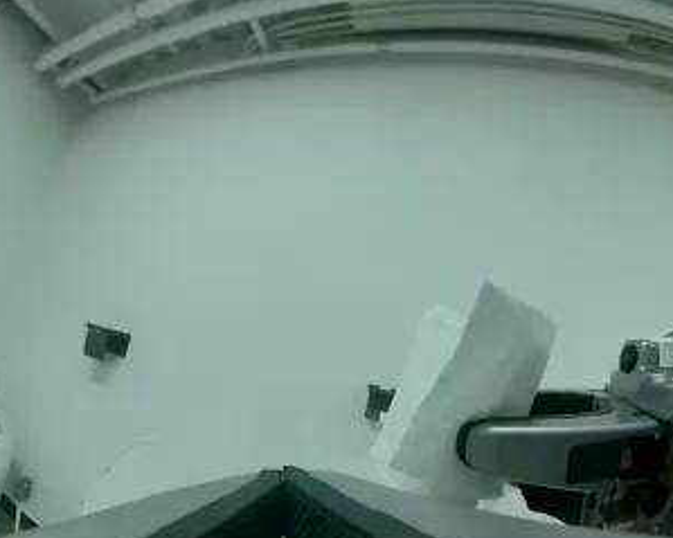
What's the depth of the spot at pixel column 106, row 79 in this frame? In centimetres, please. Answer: About 193 cm.
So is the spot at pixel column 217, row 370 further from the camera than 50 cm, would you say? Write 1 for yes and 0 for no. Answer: 1
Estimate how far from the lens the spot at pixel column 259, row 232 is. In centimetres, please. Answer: About 128 cm.
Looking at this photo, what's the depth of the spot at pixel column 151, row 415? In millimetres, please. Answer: About 1064 mm.
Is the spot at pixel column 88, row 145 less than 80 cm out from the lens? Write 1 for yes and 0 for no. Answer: 0
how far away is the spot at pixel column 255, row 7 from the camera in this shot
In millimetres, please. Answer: About 1318 mm.
